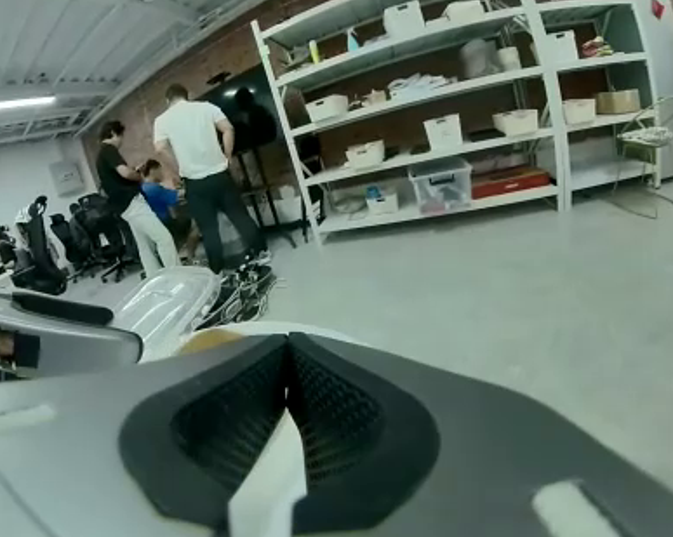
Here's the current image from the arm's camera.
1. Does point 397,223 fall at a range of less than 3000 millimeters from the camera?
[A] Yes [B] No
[A]
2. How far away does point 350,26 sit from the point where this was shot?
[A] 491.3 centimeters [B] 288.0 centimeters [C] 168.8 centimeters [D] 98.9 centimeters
[C]
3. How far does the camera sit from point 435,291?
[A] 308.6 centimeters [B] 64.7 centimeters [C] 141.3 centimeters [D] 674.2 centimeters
[C]
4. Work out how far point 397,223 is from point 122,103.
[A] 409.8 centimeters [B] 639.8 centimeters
[A]
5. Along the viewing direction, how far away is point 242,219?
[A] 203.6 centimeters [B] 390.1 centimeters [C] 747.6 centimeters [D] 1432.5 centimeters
[A]
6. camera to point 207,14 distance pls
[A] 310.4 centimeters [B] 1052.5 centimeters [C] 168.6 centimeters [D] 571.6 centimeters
[C]
